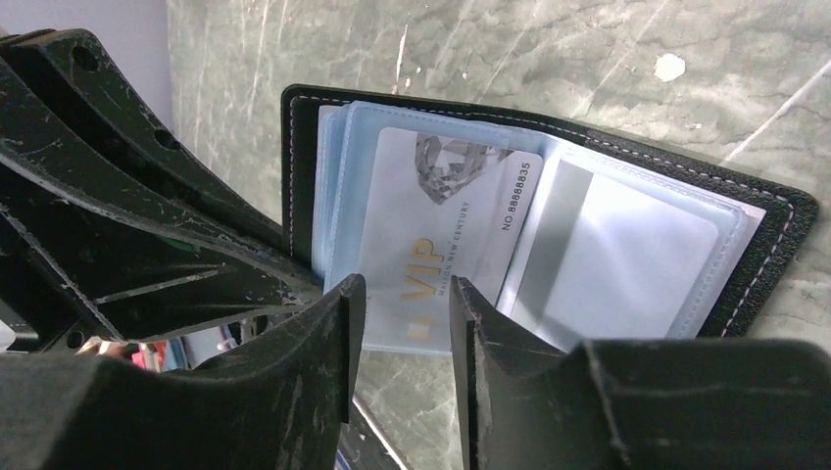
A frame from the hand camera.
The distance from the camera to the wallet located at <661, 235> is 112 mm.
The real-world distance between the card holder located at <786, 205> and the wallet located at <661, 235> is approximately 26 mm.
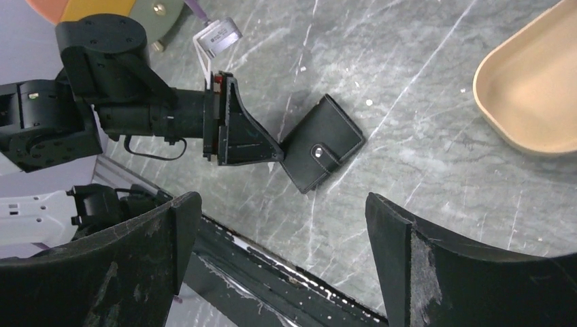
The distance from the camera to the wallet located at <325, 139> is 365 mm.
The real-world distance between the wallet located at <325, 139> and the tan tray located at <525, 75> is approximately 206 mm.
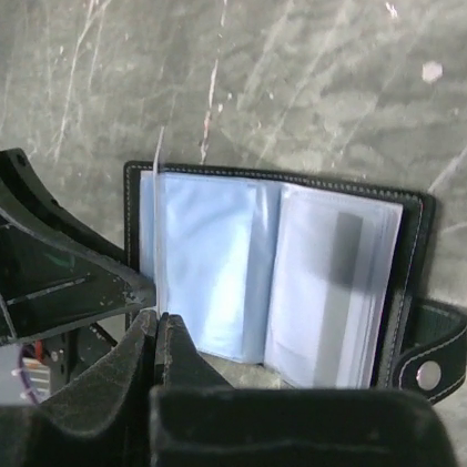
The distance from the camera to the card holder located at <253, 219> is 237 mm.
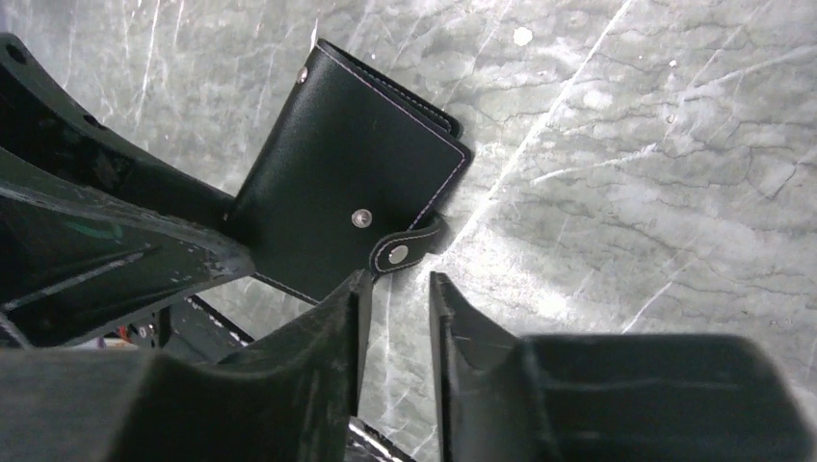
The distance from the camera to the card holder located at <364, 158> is 173 mm.
